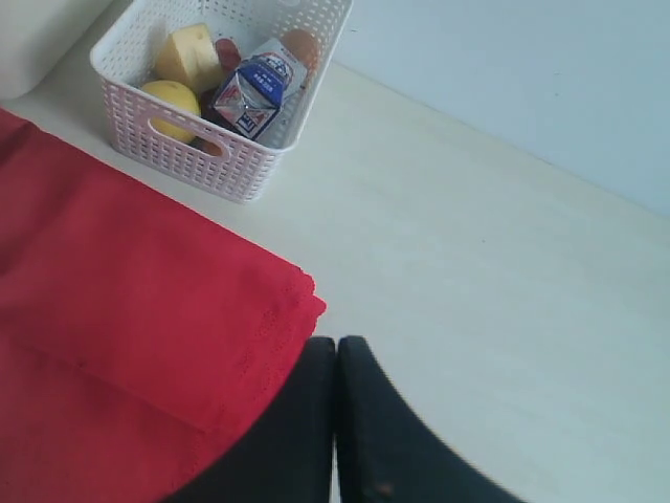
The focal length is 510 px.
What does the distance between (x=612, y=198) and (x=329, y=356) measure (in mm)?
592

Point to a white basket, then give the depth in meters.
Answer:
(241,173), 0.386 meters

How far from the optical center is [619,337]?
49.8 centimetres

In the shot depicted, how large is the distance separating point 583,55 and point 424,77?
0.481 feet

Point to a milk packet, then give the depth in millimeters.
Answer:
(252, 95), 390 millimeters

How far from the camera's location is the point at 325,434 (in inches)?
3.12

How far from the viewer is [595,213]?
57.3 centimetres

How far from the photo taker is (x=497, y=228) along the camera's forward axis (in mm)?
511

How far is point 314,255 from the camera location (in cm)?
42.5

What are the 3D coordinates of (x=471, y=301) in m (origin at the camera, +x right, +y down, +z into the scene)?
(0.122, 0.062, 0.457)

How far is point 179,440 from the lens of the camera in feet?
1.059

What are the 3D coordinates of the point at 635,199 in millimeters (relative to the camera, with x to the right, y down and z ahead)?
(348, -36, 598)

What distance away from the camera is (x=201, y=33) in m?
0.413

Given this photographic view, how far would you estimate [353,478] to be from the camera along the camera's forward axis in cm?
7.9

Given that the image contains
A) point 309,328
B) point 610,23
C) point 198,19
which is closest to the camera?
point 309,328

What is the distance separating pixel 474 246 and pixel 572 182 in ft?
0.584

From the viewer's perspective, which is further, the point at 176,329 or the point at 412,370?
the point at 412,370

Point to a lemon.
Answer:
[173,100]

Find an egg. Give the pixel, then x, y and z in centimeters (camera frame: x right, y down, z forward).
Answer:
(302, 44), at (-2.9, -17.3, 48.4)

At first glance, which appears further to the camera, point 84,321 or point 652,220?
point 652,220
